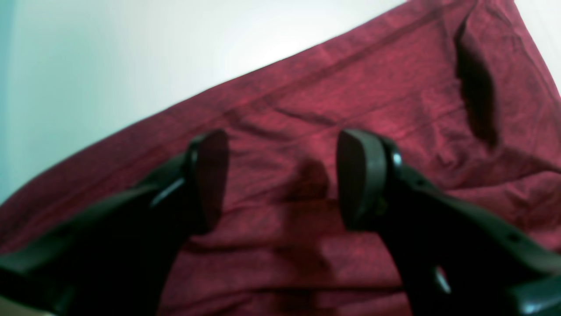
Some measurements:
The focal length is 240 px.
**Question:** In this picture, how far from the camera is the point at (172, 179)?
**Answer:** Maybe 2.9 in.

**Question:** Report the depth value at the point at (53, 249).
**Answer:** Around 1.8 in.

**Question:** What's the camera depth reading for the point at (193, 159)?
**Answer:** Maybe 3.1 in.

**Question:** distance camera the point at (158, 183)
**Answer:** About 2.8 in.

